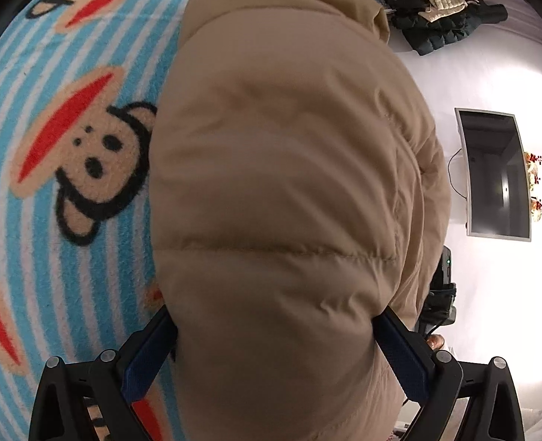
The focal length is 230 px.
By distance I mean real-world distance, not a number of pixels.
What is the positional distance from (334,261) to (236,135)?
0.055 meters

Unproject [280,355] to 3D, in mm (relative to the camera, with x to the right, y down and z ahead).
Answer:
(3, 48, 73)

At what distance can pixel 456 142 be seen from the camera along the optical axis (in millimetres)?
950

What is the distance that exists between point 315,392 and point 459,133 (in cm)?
150.5

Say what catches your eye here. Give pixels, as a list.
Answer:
- striped monkey-print blanket (51, 172)
- monitor (497, 176)

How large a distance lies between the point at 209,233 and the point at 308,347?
0.175ft

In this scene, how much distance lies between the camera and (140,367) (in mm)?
60

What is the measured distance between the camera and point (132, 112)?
0.087 metres

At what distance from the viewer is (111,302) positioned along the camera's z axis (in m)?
0.079

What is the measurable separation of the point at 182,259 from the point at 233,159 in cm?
4.1

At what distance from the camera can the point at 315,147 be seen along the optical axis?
75 millimetres

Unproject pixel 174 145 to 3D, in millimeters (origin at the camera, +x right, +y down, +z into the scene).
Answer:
(-38, -30, 82)

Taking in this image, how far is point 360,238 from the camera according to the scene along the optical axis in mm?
79

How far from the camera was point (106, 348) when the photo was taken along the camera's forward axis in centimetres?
7.2

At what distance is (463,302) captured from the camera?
0.909 m
